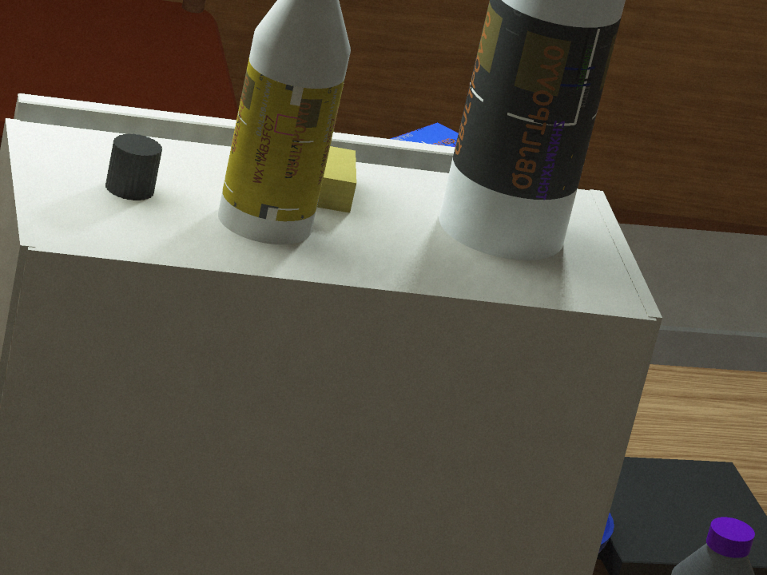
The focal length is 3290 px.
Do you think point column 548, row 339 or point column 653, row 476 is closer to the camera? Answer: point column 548, row 339
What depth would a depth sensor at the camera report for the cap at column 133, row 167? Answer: 188cm
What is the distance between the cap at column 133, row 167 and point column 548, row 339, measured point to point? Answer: 26cm
